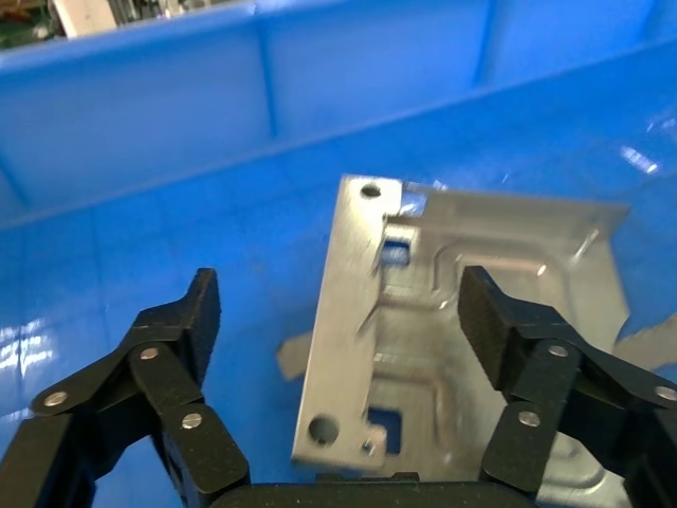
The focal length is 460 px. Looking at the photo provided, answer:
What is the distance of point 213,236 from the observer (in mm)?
320

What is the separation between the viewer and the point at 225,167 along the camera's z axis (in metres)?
0.369

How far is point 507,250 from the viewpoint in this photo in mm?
280

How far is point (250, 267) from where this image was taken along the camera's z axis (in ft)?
0.990
